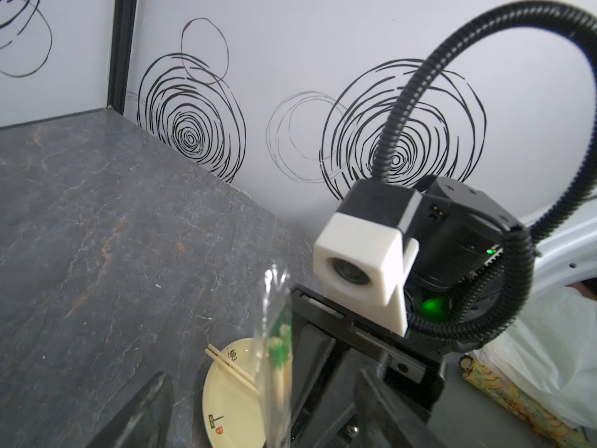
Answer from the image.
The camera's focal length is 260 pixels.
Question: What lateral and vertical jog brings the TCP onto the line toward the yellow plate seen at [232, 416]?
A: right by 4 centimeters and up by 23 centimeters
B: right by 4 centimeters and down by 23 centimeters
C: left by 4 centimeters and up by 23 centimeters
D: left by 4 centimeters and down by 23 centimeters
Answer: D: left by 4 centimeters and down by 23 centimeters

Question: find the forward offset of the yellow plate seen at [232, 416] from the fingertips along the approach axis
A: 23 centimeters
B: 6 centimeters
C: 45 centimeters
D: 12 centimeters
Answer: D: 12 centimeters

